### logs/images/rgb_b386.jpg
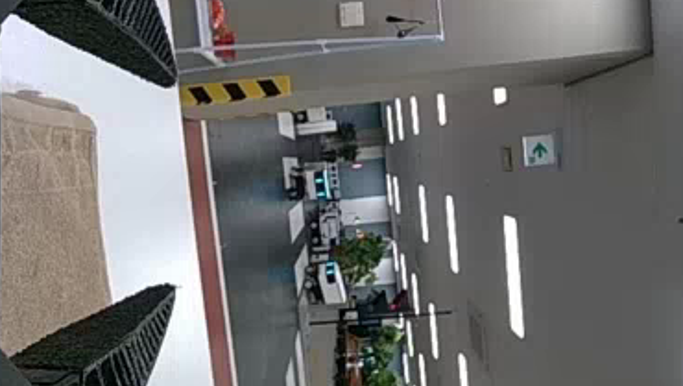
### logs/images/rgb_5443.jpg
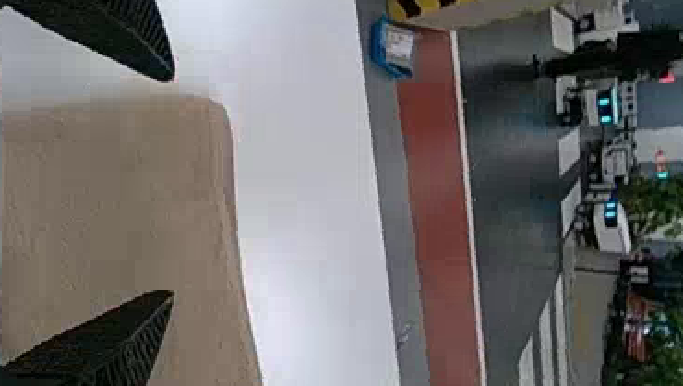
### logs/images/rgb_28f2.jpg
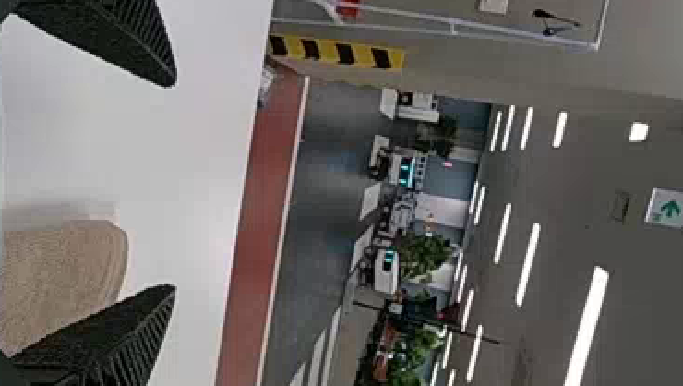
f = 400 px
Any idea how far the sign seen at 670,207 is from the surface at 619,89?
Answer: 1.30 metres
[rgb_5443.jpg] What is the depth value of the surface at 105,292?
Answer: 0.28 metres
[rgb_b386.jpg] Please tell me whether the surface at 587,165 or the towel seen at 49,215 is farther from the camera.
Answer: the surface at 587,165
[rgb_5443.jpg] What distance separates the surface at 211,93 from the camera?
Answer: 0.34 metres
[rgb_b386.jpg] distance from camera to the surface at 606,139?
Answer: 2.50 metres
